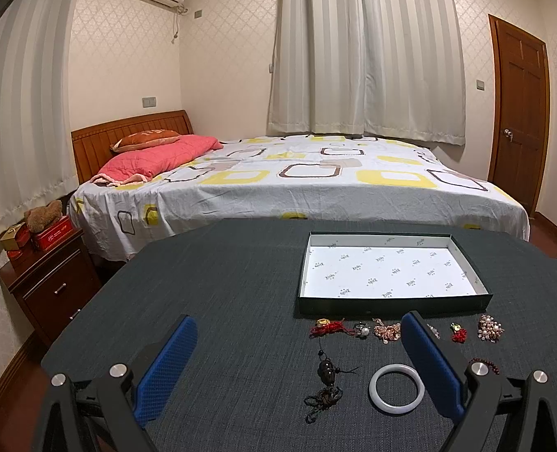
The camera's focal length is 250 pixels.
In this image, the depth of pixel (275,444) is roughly 187 millimetres.
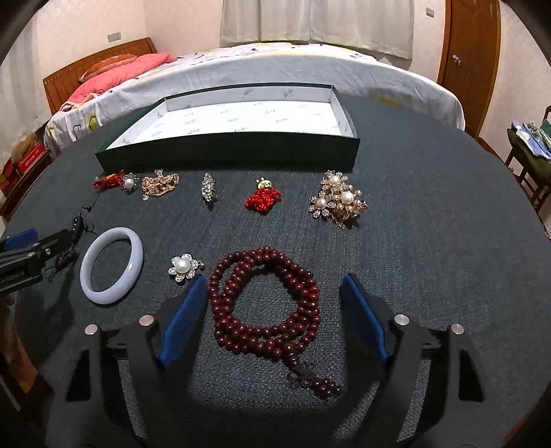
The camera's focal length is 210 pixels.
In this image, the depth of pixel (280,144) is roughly 183 millimetres.
